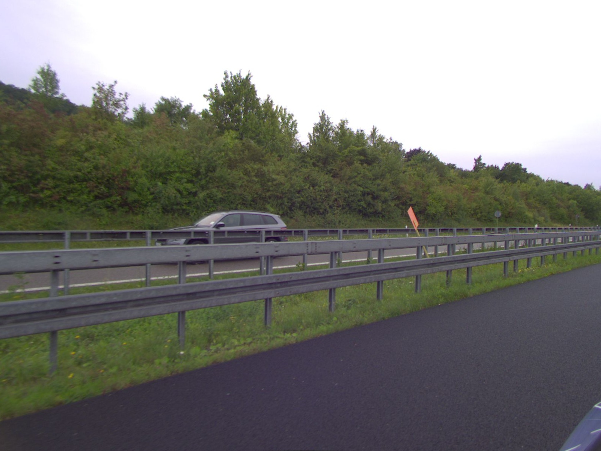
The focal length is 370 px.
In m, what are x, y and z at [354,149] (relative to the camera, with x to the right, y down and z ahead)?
(4.84, -6.54, 33.21)

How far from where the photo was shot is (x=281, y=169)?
92.3 feet

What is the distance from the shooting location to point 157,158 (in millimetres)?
21699

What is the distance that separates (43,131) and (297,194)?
15.3 meters

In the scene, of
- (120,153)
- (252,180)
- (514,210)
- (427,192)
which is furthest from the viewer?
(514,210)

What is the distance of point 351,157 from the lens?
33291 millimetres

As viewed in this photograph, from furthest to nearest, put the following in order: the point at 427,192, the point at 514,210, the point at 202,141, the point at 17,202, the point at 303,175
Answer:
the point at 514,210 > the point at 427,192 > the point at 303,175 > the point at 202,141 > the point at 17,202

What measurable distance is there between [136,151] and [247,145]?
854cm

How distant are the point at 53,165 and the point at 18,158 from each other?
1.45m

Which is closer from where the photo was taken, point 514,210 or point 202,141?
point 202,141

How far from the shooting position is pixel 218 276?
881 centimetres

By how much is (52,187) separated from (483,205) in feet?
150

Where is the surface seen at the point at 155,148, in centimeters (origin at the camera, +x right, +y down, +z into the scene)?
(-957, -489, 2478)

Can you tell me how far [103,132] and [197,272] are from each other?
1429 centimetres

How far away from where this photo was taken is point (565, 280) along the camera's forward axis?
9470mm

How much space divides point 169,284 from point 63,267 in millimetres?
3821

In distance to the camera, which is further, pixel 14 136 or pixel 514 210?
pixel 514 210

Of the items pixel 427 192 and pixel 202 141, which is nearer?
pixel 202 141

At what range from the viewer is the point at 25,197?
57.8 ft

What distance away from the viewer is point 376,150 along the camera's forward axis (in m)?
36.8

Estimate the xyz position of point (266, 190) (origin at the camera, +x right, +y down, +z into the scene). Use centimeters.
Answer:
(-240, -236, 2633)

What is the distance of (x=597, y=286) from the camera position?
28.5 feet

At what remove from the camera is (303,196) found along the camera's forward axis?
28.3m
